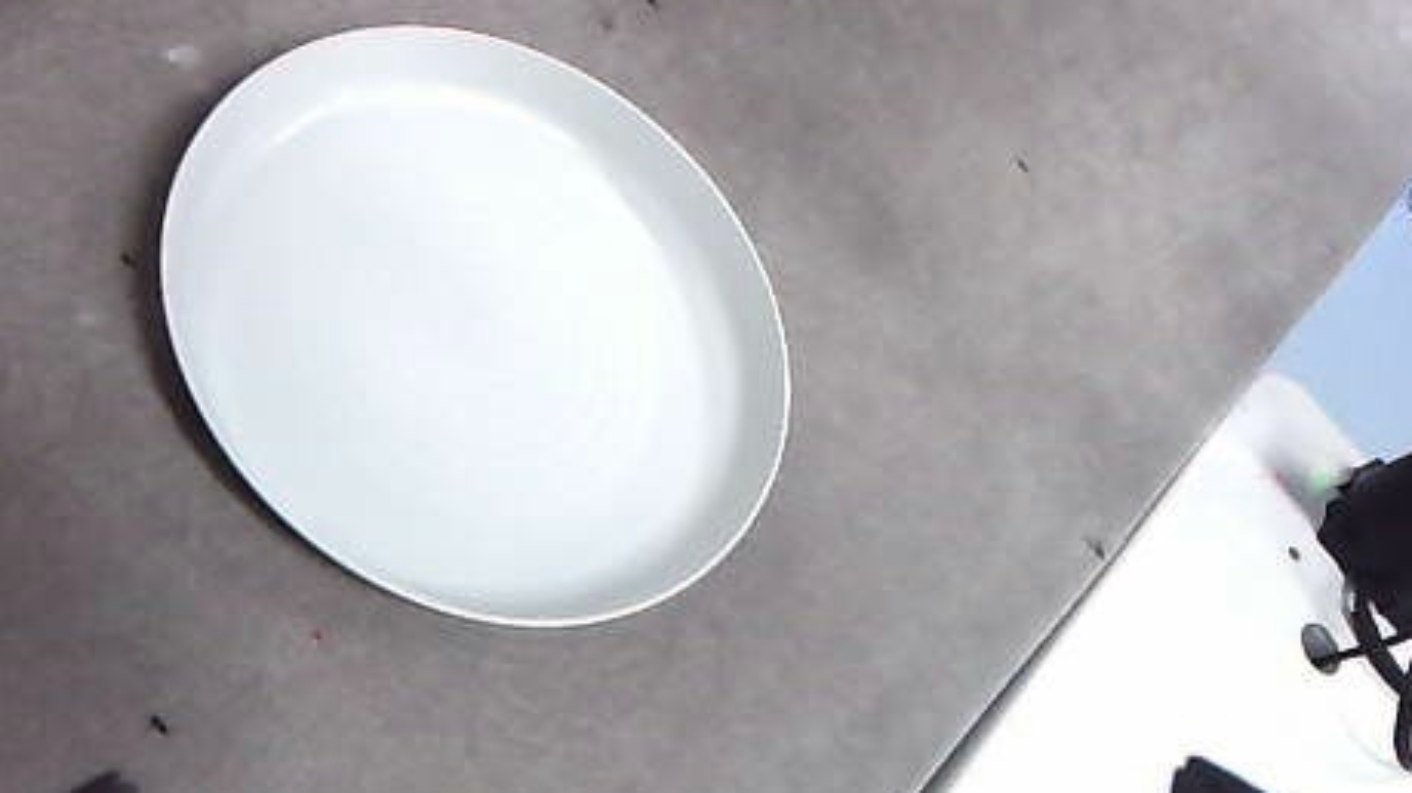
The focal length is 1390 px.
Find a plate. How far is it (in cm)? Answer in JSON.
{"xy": [475, 315], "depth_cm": 40.5}
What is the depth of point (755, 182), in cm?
48.4
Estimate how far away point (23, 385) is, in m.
0.34
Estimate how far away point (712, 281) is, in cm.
44.4
